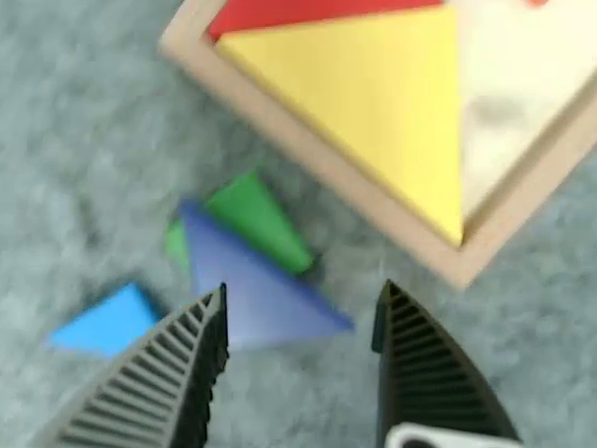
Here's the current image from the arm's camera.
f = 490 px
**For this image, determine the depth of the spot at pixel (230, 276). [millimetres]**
148 mm.

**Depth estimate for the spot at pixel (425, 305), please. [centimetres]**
16.7 cm.

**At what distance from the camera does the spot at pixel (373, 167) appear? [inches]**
5.9 in.

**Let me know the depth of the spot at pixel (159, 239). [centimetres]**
16.1 cm.

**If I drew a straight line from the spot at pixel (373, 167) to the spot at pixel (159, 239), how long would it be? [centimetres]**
7.3 cm.

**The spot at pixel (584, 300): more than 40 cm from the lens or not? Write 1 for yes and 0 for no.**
0

